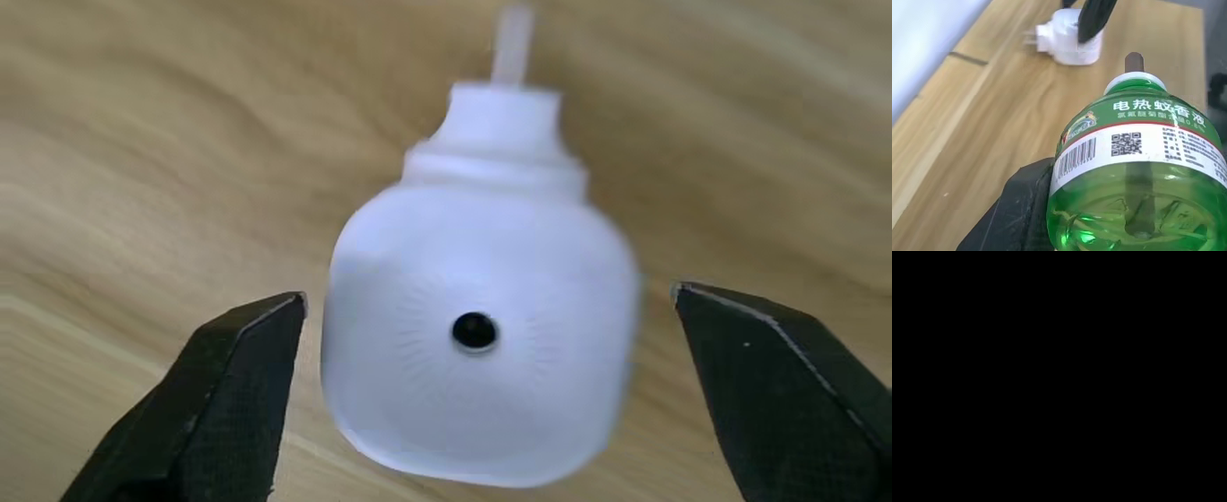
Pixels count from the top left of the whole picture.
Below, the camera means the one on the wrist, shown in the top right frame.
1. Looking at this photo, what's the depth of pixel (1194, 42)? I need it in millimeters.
440
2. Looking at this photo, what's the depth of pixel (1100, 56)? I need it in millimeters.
415
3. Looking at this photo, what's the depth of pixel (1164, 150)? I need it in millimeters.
68
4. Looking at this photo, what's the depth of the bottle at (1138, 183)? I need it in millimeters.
66
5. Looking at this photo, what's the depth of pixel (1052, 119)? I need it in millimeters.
338
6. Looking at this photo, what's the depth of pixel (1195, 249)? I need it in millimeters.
77
